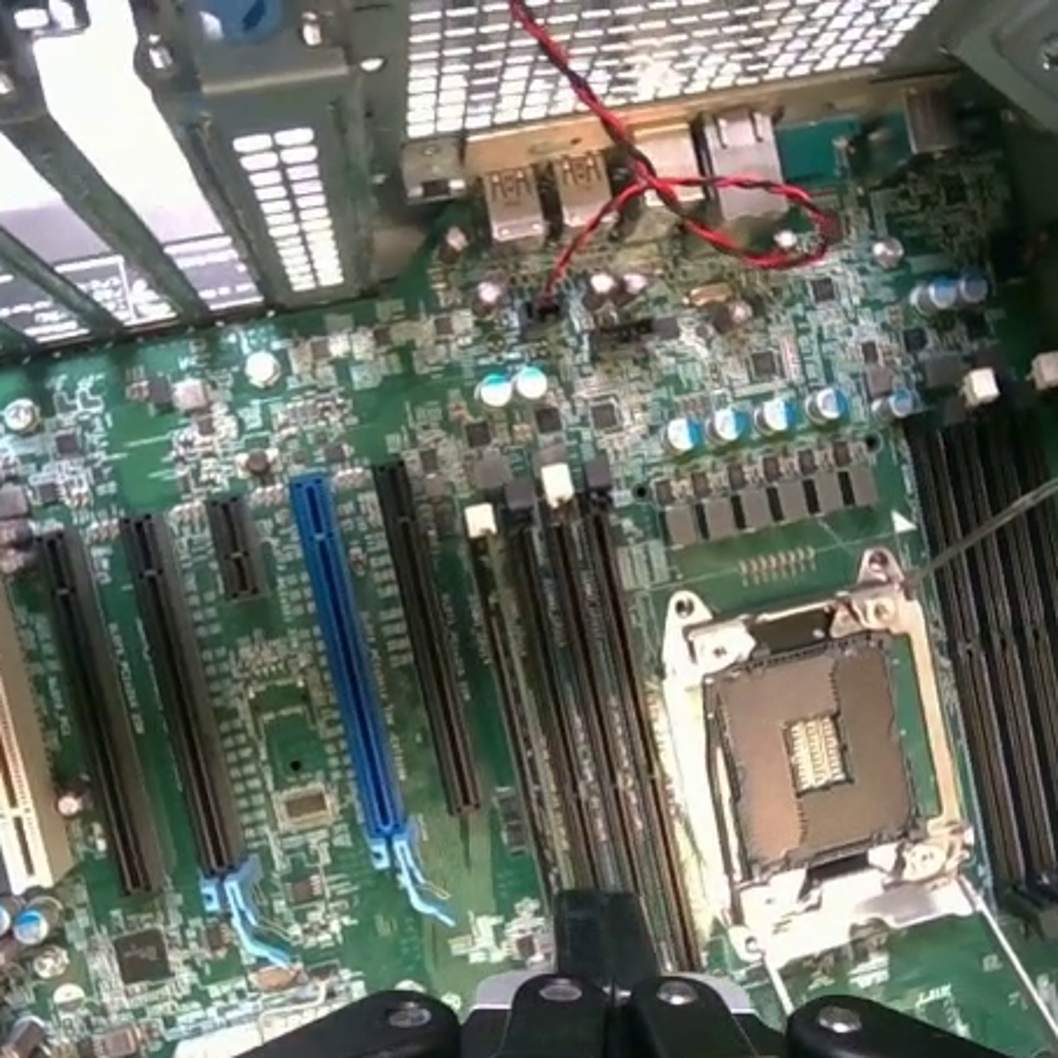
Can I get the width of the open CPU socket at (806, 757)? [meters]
It's about 0.079m across.

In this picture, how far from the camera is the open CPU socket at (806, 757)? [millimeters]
It's 251mm away.

